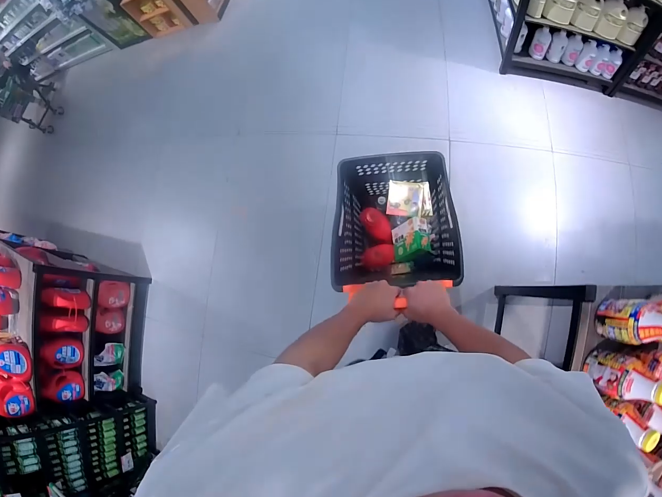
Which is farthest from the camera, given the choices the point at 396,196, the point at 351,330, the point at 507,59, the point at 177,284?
the point at 177,284

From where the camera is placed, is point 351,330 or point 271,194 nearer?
point 351,330

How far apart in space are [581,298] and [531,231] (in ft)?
2.98

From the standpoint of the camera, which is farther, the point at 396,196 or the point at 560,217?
the point at 560,217

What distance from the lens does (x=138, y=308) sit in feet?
5.59

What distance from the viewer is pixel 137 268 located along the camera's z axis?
1.79 metres

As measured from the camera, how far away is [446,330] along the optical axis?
0.57 m

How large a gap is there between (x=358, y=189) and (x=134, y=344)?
1616 millimetres

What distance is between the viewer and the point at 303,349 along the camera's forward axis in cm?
45.6

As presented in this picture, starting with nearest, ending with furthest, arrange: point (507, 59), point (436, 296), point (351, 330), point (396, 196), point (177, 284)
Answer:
point (351, 330) → point (436, 296) → point (396, 196) → point (507, 59) → point (177, 284)

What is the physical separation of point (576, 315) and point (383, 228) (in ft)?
2.48

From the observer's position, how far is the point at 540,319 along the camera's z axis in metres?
1.25

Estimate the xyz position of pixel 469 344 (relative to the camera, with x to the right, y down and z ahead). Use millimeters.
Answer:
(230, 163, 496)

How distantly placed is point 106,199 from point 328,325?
7.177 feet

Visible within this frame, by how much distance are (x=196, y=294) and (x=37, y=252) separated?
1135mm

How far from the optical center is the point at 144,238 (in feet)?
5.97

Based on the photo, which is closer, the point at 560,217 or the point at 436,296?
the point at 436,296

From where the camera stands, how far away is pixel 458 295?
1415 millimetres

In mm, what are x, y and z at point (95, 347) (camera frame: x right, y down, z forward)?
(-1269, 599, 1402)

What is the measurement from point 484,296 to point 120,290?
1916 mm

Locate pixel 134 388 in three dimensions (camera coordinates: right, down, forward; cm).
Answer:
(-122.3, 95.2, 168.7)

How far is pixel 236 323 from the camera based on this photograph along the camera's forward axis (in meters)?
1.65

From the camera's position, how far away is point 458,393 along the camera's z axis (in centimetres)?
30.2
